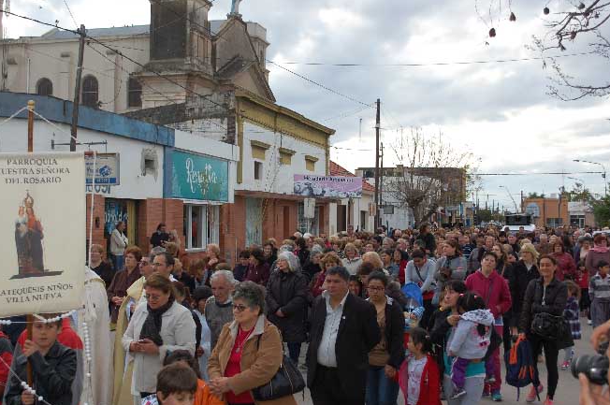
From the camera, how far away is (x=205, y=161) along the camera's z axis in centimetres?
2479

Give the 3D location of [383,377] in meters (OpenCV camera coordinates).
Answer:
(0.76, 1.70, 6.80)

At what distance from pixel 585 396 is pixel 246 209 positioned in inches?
1066

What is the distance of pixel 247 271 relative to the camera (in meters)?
11.6

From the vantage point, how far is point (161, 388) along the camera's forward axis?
4451 mm

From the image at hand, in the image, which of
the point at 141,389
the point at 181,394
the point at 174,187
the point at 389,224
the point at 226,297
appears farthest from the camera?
the point at 389,224

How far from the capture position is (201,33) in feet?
117

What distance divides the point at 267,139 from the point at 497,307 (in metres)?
22.9

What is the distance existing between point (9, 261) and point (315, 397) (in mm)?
2810

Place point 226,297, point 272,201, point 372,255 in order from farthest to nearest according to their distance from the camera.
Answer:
point 272,201, point 372,255, point 226,297

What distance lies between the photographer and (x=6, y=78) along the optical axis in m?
41.6

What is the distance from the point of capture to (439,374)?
685cm

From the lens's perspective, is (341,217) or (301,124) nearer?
(301,124)

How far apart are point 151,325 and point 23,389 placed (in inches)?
47.3

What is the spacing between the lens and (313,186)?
32.4 metres

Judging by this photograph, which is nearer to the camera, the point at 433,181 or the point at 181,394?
the point at 181,394

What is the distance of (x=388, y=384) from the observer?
6.75m

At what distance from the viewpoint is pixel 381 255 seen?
12635 mm

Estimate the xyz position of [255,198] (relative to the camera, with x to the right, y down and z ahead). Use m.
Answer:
(-2.13, -0.16, 30.44)

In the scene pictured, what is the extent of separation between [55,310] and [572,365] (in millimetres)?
3664

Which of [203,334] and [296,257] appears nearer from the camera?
[203,334]

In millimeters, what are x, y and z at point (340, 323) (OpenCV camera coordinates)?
(308, 1058, 6150)

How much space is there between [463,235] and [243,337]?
16.5 metres
